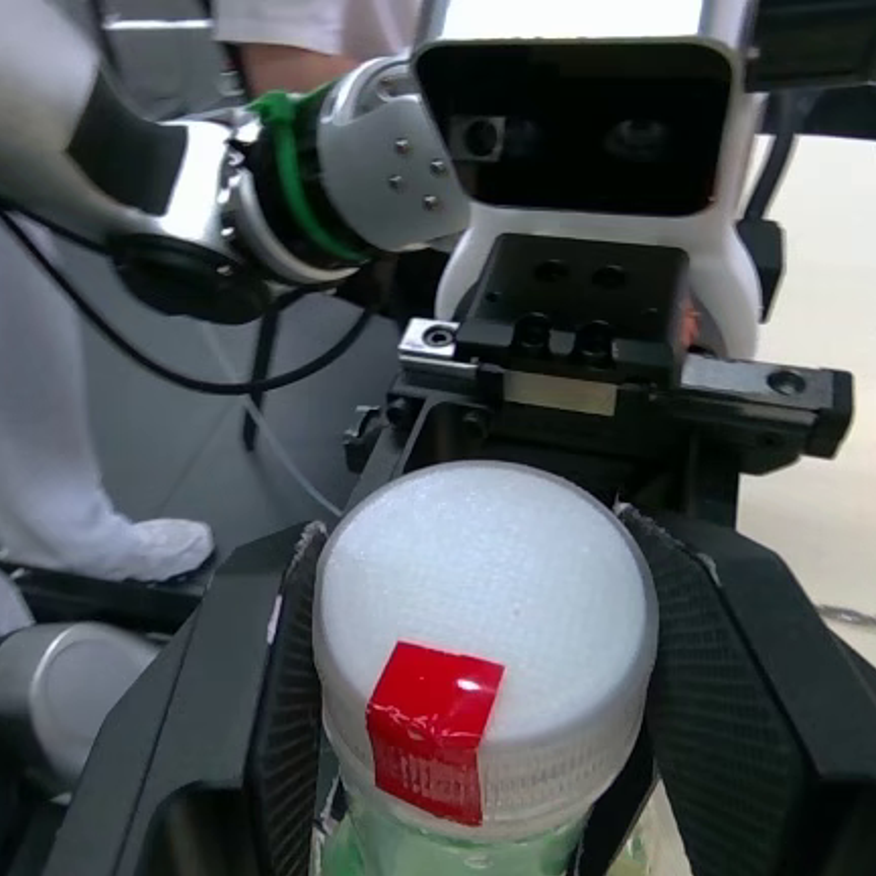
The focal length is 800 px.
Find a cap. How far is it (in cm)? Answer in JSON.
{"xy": [489, 609], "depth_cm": 8.4}
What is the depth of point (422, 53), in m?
0.107
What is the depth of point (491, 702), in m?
0.076
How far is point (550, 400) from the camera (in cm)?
13.7
